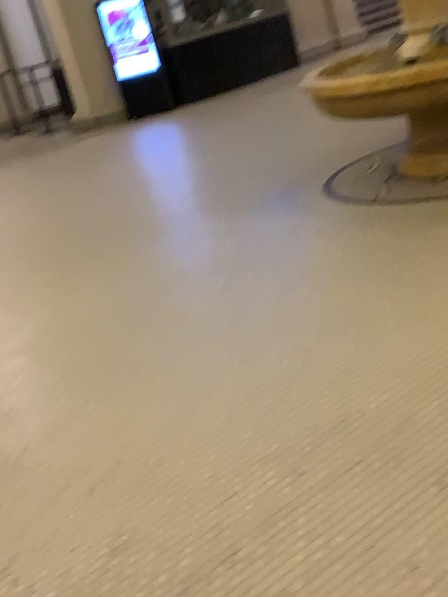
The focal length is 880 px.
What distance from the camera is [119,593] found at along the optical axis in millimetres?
2506

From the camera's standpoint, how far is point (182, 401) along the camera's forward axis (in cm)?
358

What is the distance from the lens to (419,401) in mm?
3078

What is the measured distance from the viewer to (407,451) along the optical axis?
2.80 metres

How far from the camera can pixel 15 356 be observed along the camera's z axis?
15.2ft

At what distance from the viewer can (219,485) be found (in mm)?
2905

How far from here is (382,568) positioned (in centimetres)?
231

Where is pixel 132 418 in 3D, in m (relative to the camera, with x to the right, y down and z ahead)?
(-0.36, 0.47, 3.56)

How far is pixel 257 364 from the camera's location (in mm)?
3735

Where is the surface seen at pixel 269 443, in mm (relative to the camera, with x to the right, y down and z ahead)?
(159, 498, 3081)

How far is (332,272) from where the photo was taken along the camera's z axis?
4.58m

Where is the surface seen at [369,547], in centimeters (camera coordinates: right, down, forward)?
(39, 66, 240)
